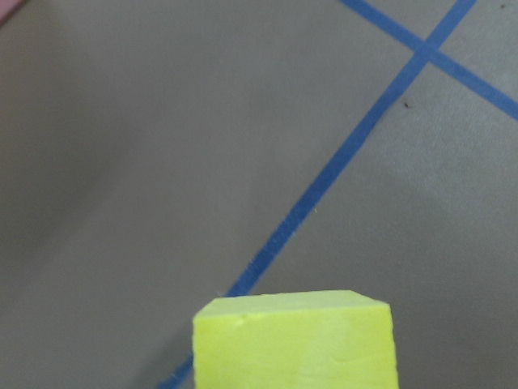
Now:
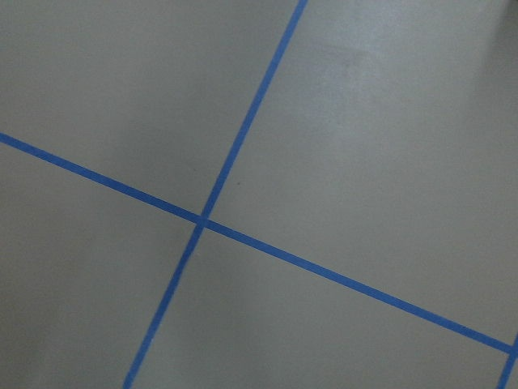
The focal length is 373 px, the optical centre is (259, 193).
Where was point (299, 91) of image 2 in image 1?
out of view
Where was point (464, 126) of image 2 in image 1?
out of view
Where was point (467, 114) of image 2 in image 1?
out of view
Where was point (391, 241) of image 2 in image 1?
out of view
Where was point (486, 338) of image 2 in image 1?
out of view
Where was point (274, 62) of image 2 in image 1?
out of view
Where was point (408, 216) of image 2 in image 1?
out of view
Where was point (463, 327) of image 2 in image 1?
out of view
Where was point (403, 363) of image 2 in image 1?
out of view
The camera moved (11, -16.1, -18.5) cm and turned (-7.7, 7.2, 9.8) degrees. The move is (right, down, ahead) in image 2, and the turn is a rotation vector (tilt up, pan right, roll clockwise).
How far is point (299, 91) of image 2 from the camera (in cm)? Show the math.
In image 1: out of view, so can't triangulate
Depth ≈ 44.5 cm
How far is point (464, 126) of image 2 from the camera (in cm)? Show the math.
In image 1: out of view, so can't triangulate
Depth ≈ 44.8 cm
